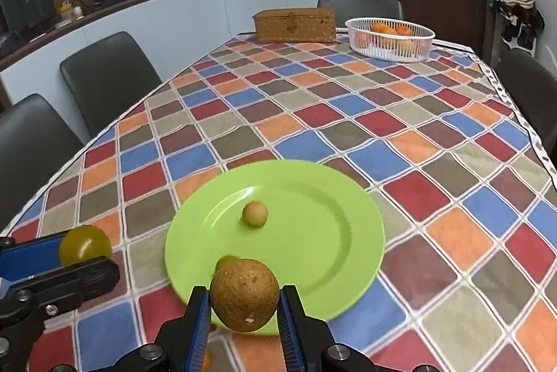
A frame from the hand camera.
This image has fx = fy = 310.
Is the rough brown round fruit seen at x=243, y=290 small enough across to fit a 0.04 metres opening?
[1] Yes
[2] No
1
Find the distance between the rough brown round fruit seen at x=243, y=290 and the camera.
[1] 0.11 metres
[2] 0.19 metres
1
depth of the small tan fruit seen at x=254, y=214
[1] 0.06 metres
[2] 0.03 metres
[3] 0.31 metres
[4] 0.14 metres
3
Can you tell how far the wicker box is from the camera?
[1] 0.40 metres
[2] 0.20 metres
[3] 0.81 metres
3
